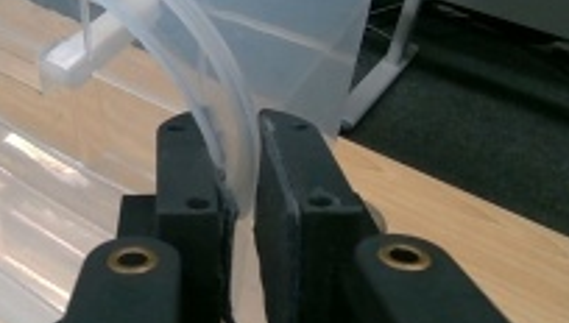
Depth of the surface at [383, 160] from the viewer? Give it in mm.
Looks like 529 mm.
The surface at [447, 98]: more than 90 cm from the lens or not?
yes
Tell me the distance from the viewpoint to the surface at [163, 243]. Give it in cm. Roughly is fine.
Maybe 7 cm.
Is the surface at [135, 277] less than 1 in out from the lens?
no
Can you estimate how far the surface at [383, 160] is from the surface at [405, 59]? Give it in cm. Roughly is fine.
It's about 147 cm.
